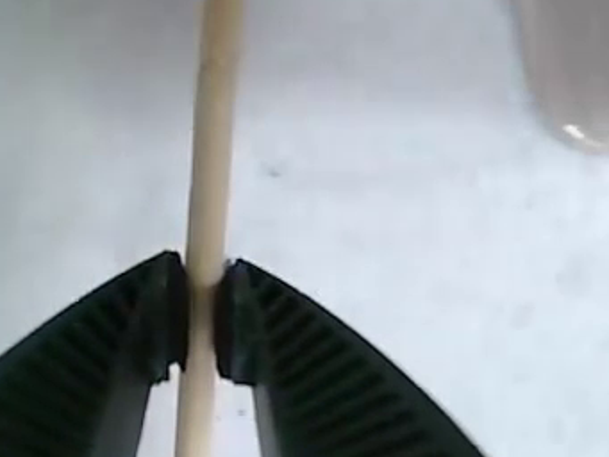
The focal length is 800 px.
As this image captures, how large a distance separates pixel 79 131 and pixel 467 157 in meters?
0.085

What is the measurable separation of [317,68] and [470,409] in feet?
0.276

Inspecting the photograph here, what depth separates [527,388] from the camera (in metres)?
0.191

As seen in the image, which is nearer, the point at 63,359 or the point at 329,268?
the point at 63,359

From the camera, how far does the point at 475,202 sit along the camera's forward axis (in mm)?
183

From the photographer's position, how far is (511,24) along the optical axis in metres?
0.177

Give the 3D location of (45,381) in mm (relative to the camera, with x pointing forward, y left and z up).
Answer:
(103, 33, -20)

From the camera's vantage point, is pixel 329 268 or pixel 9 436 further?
pixel 329 268

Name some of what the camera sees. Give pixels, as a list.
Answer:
- single wooden chopstick (222, 34)

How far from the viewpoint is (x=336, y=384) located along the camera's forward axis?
10.7 centimetres

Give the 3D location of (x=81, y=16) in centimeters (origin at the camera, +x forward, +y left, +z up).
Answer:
(16.0, 4.6, 4.3)

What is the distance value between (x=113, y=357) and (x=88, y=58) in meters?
0.077

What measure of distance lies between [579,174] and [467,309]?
39 millimetres

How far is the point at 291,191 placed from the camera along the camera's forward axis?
0.574 feet

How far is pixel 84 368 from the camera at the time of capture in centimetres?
10.6

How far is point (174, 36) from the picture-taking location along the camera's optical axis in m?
0.164

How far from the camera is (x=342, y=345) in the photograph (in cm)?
11.5
